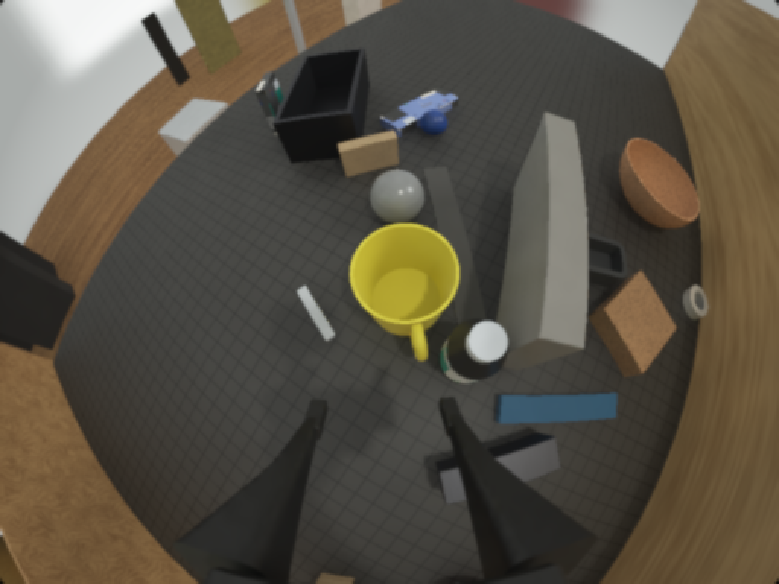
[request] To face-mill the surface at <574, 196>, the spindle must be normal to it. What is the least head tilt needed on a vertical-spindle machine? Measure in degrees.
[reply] 0 degrees
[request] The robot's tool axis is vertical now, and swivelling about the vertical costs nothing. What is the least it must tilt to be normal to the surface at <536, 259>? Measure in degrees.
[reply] 90 degrees
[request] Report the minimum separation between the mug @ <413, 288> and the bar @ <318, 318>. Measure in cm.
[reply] 4.7 cm
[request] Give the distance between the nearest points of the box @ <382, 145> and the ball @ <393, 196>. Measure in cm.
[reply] 5.1 cm
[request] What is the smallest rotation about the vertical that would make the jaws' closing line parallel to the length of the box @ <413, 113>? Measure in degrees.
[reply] 39 degrees
